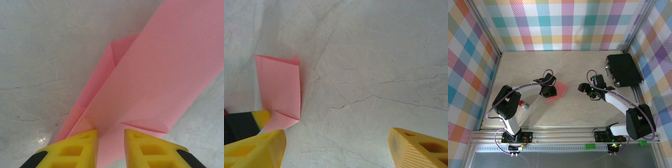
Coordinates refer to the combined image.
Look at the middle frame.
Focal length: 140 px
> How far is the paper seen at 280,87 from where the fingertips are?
About 7.0 inches
